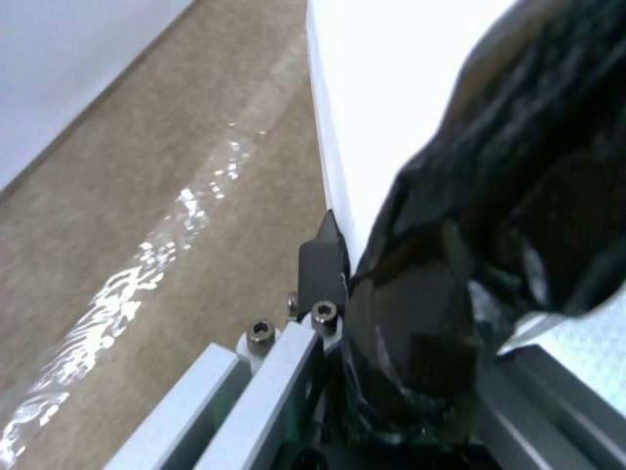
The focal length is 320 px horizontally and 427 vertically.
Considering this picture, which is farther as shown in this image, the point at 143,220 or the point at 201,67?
the point at 201,67

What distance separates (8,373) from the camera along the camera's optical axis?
13.59 inches

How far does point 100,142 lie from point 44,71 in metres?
0.084

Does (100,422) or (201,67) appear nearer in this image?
(100,422)

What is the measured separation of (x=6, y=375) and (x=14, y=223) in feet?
0.438

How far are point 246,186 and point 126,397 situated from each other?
245 mm

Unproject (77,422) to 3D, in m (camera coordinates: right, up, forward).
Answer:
(-0.260, -0.155, 0.346)

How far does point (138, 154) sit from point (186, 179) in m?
0.071

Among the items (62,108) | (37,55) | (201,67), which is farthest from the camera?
(201,67)

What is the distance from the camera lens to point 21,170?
0.391 meters

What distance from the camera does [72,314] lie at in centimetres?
37.3

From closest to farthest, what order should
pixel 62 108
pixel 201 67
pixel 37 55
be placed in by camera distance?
1. pixel 37 55
2. pixel 62 108
3. pixel 201 67

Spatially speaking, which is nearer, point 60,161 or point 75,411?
point 75,411

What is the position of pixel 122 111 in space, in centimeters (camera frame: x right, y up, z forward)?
(-26.8, 12.7, 44.3)

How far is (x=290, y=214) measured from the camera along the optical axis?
0.455 meters

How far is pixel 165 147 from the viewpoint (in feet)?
1.445

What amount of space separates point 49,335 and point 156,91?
27.1 centimetres

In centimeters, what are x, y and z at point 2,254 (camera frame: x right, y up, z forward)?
(-36.8, -1.9, 37.3)

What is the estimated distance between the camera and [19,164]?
387mm

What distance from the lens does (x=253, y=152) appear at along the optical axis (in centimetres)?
47.1

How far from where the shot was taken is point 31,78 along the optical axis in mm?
349

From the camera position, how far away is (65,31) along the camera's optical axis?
358 millimetres

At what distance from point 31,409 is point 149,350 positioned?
12.0cm
